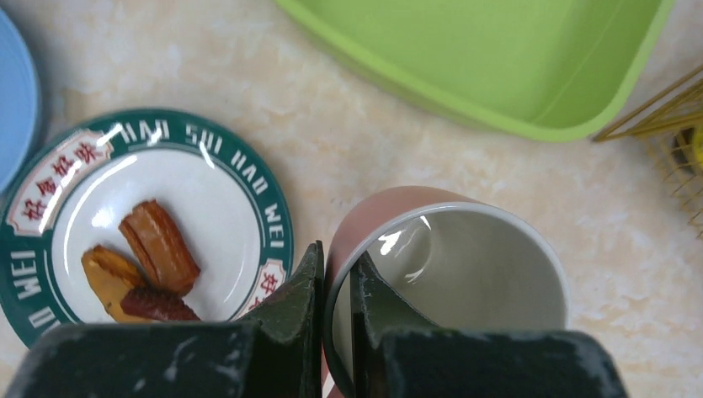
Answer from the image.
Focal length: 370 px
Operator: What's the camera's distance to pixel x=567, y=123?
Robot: The distance between the lens and pixel x=567, y=123 is 248mm.
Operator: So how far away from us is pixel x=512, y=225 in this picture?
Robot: Pixel x=512, y=225 sits 112mm from the camera.
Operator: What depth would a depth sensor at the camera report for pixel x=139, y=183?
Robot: The camera is separated from pixel x=139, y=183 by 272mm.
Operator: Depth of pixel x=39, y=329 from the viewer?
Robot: Pixel x=39, y=329 sits 244mm from the camera.
